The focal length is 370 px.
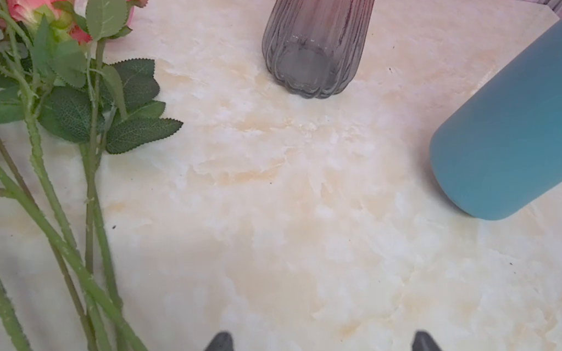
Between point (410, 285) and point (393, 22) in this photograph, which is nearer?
point (410, 285)

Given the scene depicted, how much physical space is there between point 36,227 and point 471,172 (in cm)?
31.6

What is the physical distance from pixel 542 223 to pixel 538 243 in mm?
28

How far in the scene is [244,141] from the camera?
33.1 cm

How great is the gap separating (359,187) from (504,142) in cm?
12.4

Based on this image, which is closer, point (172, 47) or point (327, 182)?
point (327, 182)

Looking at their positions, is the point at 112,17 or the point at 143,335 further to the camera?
the point at 112,17

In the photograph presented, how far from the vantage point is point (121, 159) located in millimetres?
297

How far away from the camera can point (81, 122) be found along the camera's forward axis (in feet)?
0.945

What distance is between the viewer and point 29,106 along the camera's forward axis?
271 mm

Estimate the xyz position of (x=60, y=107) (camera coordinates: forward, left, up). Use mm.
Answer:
(284, 159, 48)

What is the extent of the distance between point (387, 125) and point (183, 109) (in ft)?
0.670

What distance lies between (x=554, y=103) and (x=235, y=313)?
0.249 metres

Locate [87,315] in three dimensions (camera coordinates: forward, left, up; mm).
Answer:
(232, 109, -74)

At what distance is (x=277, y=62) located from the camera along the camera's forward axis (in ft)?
1.172

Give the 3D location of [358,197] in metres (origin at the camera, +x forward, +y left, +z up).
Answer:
(0.325, -0.070, -0.017)

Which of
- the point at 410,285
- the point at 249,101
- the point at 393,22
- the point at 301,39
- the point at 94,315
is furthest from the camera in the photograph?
the point at 393,22

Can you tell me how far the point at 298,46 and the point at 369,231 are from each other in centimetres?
16.6

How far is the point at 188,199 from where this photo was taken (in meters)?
0.292

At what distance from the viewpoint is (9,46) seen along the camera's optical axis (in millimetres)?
299

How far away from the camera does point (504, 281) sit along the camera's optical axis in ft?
1.015

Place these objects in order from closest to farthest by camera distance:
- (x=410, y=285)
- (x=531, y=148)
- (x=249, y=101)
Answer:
(x=531, y=148) → (x=410, y=285) → (x=249, y=101)

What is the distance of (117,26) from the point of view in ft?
0.961
